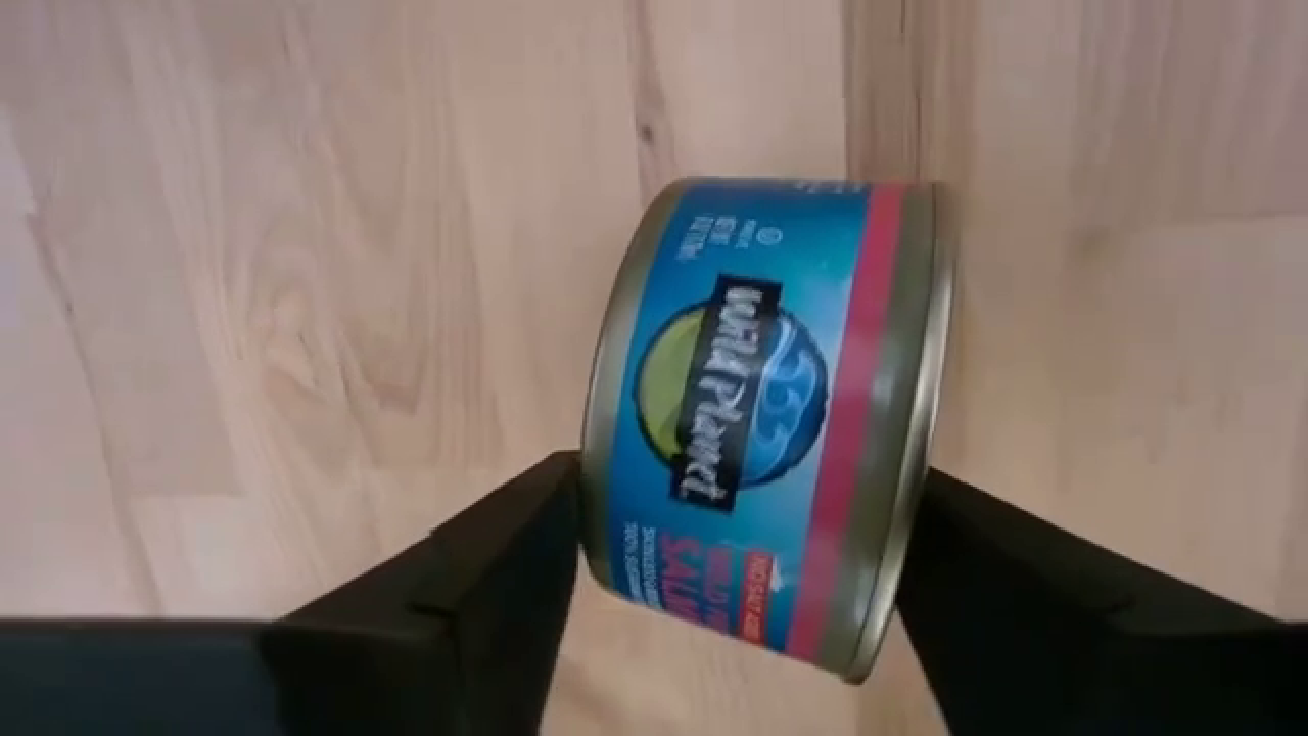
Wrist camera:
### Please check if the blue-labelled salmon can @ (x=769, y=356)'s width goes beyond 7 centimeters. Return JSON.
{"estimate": false}

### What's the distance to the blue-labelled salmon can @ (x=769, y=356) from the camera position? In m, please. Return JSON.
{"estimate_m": 0.082}

